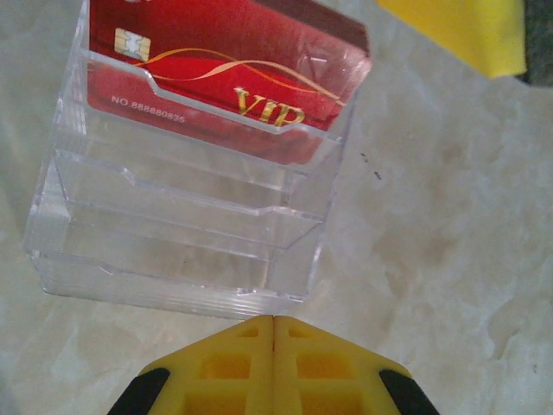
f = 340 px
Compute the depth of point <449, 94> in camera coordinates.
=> I'd say 0.243 m.
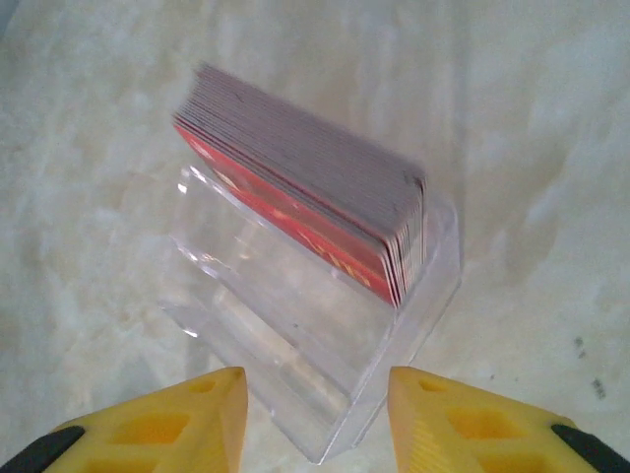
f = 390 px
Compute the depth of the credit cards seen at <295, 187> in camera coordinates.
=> I'd say 0.101 m.
